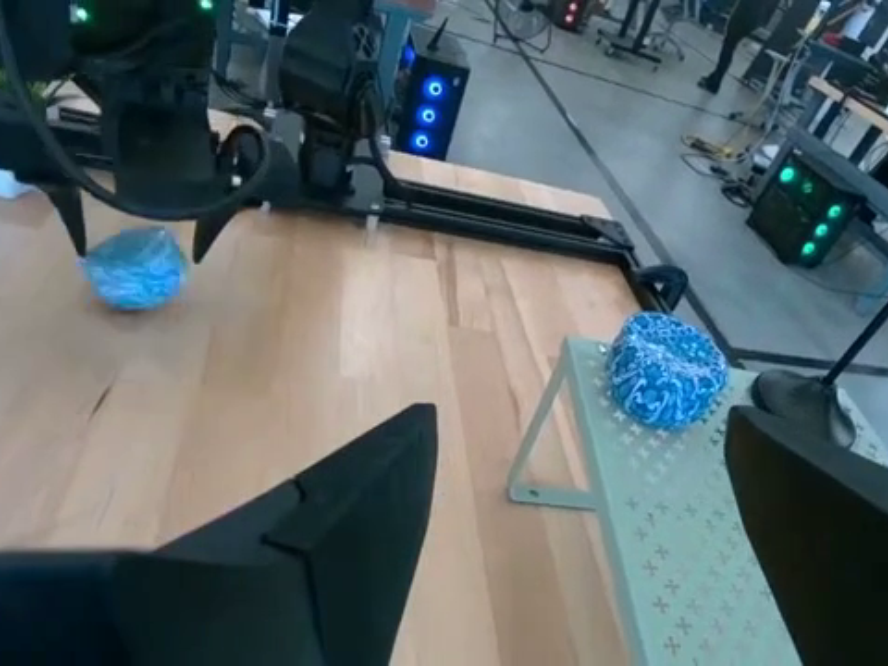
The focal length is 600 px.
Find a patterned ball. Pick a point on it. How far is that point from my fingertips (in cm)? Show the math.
Where the fingertips would meet: pixel (590, 430), depth: about 10.9 cm
Patterned ball: pixel (668, 363), depth: about 30.2 cm
Ahead = object depth - fingertip depth = 30.2 - 10.9 = 19.3 cm
Right of the fingertips: about 5.8 cm
Down from the fingertips: about -0.1 cm
Distance = sqrt(ahead^2 + right^2 + down^2) = sqrt(19.3^2 + 5.8^2 + (-0.1)^2) = 20.2 cm
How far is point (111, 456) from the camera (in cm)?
35.2
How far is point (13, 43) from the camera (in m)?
0.286
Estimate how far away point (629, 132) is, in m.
4.320
